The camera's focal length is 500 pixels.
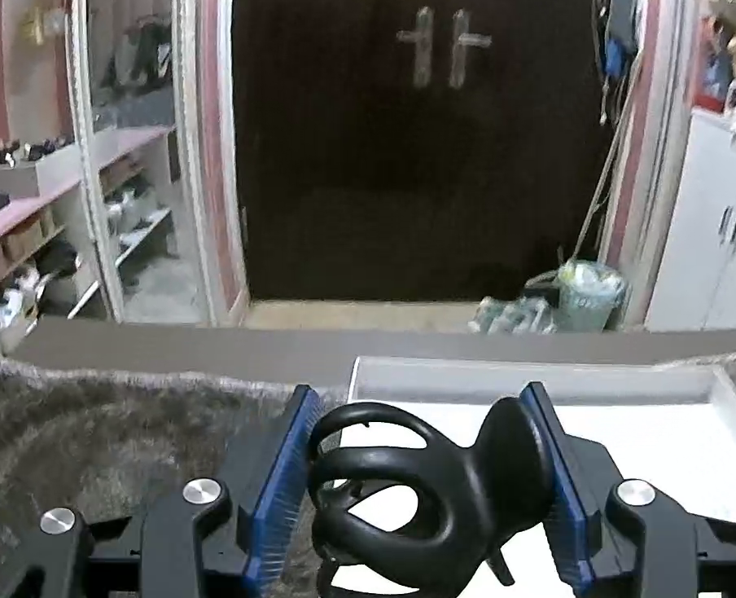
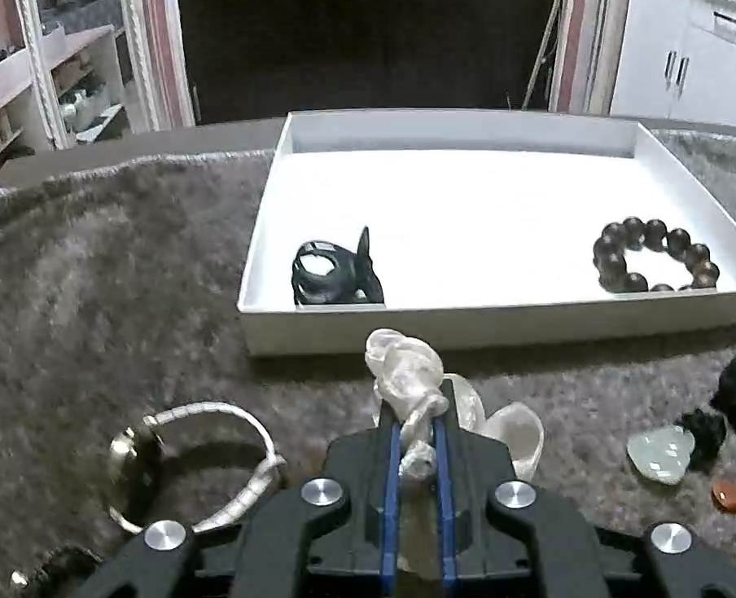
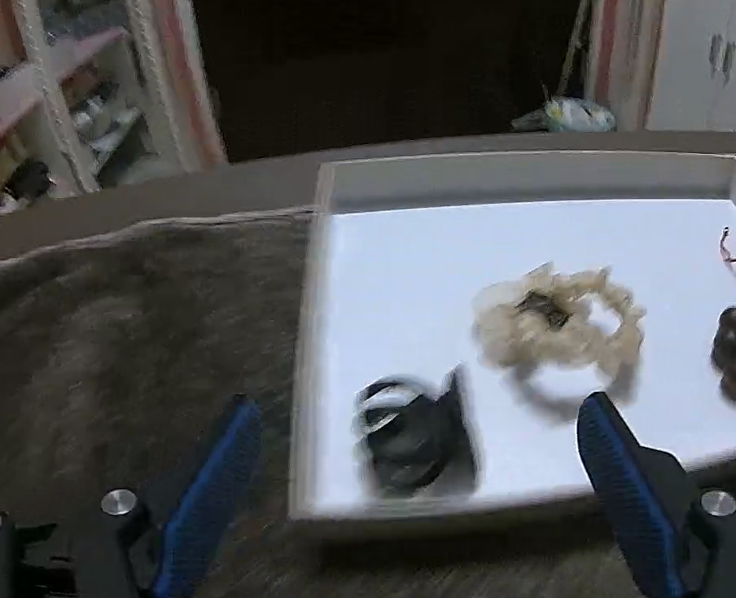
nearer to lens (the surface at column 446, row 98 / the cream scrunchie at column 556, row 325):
The cream scrunchie at column 556, row 325
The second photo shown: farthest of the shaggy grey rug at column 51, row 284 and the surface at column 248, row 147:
The surface at column 248, row 147
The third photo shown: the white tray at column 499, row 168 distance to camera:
0.34 m
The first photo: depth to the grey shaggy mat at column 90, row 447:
0.34 m
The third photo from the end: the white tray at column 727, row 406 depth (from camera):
0.35 m
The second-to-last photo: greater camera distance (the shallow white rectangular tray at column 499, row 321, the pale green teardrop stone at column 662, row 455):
The shallow white rectangular tray
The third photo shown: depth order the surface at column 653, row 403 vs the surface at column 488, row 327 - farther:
The surface at column 488, row 327
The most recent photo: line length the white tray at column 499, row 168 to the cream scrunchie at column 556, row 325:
0.14 m
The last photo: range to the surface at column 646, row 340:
0.25 m
